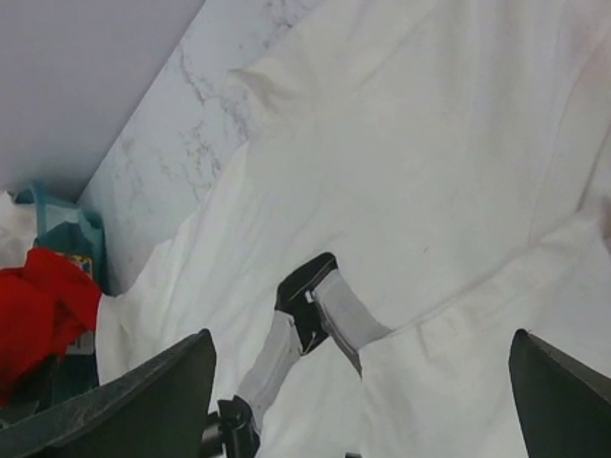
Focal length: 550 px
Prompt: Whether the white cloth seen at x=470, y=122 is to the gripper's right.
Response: yes

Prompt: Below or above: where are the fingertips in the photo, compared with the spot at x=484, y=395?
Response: above

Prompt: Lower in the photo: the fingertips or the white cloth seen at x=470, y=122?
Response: the fingertips

